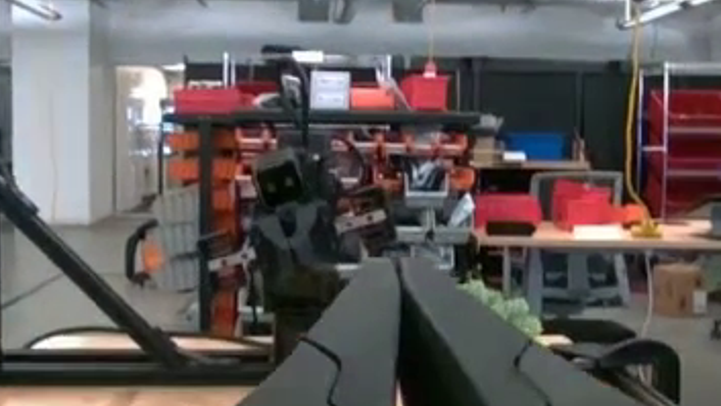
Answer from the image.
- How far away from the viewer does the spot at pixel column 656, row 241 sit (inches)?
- Its depth is about 89.7 in.
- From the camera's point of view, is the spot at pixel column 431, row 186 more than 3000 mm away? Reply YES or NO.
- NO
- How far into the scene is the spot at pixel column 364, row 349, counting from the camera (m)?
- Close to 0.071 m.
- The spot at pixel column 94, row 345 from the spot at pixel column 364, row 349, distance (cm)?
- Somewhere around 81.9 cm.
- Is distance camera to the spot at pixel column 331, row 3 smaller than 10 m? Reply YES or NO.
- YES
